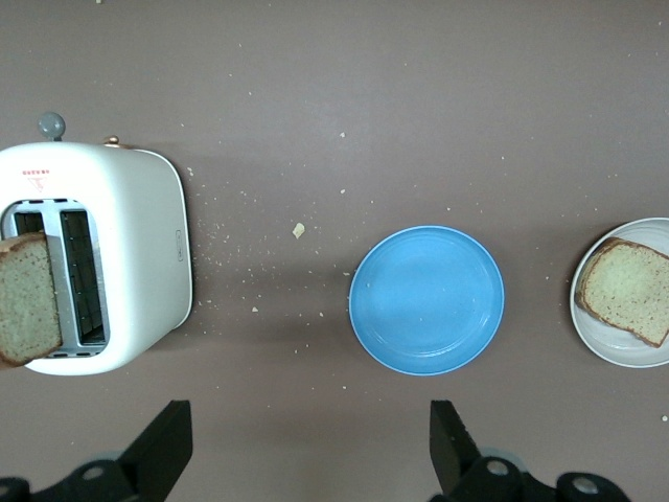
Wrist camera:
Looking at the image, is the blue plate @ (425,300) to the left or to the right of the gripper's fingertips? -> Right.
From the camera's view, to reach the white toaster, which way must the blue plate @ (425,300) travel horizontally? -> Left.
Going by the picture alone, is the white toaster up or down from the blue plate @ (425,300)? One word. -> Up.
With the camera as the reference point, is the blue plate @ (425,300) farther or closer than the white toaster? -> Farther.
